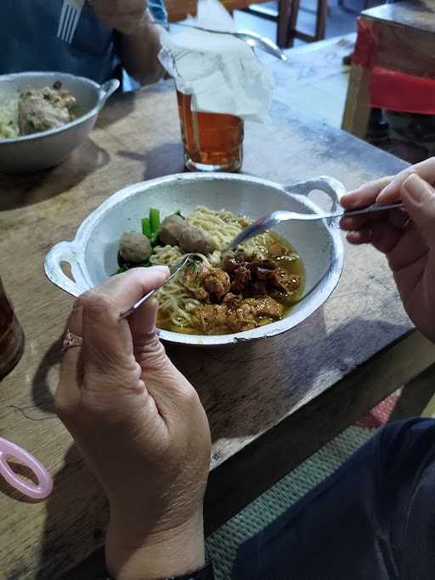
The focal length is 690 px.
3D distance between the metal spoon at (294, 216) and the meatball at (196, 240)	2.9 inches
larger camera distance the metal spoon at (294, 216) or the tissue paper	the tissue paper
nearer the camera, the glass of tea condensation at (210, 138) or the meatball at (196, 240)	the meatball
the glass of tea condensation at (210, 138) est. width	2.3 inches
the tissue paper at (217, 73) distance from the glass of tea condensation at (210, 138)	2.3 inches
